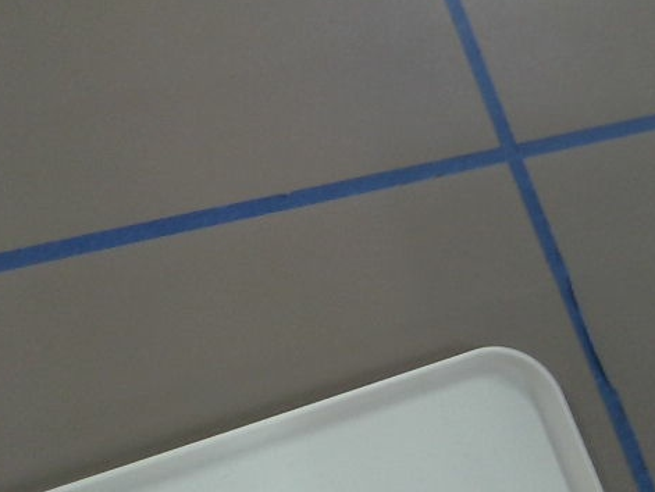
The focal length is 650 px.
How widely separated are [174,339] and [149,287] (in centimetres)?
2.9

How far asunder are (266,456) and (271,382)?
0.035m

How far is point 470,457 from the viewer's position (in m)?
0.311

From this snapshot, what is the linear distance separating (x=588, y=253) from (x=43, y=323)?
285mm

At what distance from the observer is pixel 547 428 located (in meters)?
0.319

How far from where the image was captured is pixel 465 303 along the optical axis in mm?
338

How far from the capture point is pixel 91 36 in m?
0.364

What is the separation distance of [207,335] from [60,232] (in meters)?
0.089

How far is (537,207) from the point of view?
361 millimetres

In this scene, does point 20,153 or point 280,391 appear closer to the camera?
point 280,391

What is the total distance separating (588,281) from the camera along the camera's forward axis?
349 mm

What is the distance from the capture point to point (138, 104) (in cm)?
35.4

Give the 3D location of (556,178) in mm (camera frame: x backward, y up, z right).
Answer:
(-368, 39, 132)

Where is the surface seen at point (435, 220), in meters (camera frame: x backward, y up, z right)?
(-0.351, 0.014, 0.059)

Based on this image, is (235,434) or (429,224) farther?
(429,224)

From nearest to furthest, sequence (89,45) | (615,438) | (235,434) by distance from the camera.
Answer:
(235,434) < (615,438) < (89,45)

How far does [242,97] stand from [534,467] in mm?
248

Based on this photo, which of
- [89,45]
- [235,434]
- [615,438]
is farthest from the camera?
[89,45]

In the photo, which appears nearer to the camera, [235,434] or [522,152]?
[235,434]

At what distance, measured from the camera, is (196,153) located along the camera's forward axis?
348 mm

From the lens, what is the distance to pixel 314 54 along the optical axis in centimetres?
37.6

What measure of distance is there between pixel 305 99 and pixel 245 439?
0.187m

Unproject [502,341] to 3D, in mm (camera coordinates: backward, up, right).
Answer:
(-333, -50, 92)
